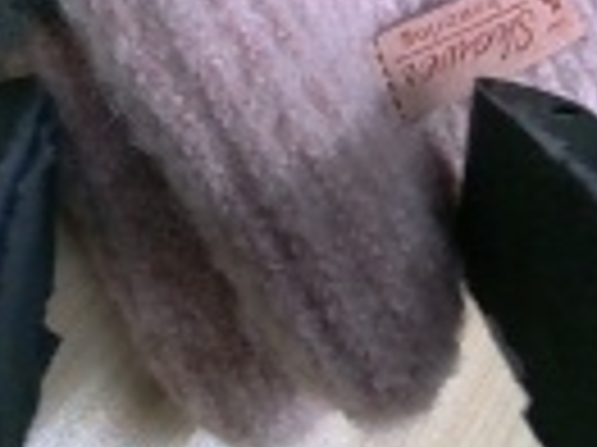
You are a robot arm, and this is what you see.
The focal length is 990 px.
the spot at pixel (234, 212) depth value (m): 0.105
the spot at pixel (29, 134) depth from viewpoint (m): 0.084
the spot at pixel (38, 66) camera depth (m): 0.105
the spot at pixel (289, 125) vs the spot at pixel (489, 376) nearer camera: spot at pixel (289, 125)
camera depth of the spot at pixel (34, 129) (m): 0.085
